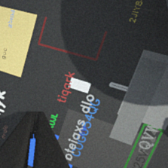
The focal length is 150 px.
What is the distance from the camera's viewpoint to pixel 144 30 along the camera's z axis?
138mm

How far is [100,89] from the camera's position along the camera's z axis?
0.139 m

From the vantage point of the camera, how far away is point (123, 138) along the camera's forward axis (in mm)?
140

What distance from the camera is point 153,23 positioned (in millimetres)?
138

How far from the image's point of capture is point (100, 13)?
0.138 m
